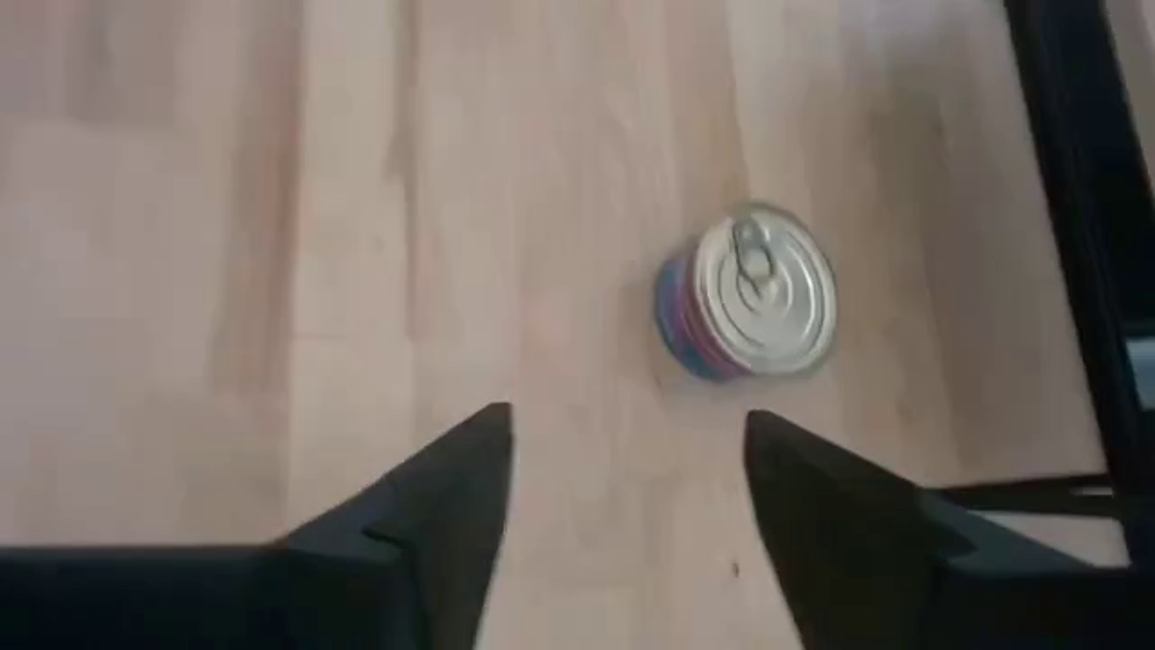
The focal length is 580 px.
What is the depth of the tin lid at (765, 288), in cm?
27.3
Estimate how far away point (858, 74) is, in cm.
40.1
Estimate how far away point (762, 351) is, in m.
0.265
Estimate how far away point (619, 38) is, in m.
0.325
